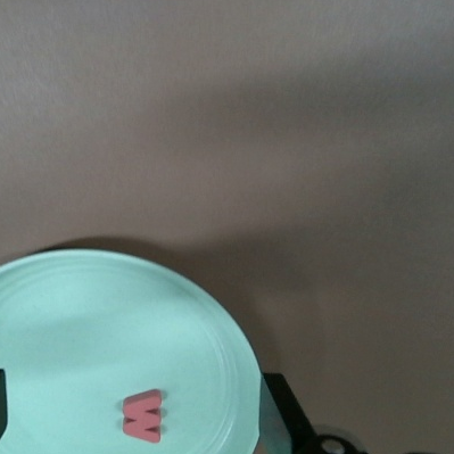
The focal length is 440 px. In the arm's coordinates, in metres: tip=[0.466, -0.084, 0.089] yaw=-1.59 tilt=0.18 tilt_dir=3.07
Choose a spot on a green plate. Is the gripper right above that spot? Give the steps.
Green plate: pixel (33, 327)
Going straight down, the gripper lands at: (145, 293)
Gap right in the picture ≈ -0.068 m
Gap up in the picture ≈ -0.021 m
Picture right, in the arm's axes = (cos(yaw), sin(yaw)) = (cos(-1.59), sin(-1.59)) = (-0.019, -1.000)
Picture up, in the arm's axes = (-sin(yaw), cos(yaw)) = (1.000, -0.019)
Move = gap right * picture right + gap up * picture up = -0.068 * (-0.019, -1.000) + (-0.021) * (1.000, -0.019) = (-0.020, 0.068) m
Target = tip + move = (0.466, -0.084) + (-0.020, 0.068) = (0.446, -0.016) m
Length of the move = sqrt((-0.020)^2 + 0.068^2) = 0.071 m
Lined up (within 0.02 m)? 0.071 >= 0.02, so no
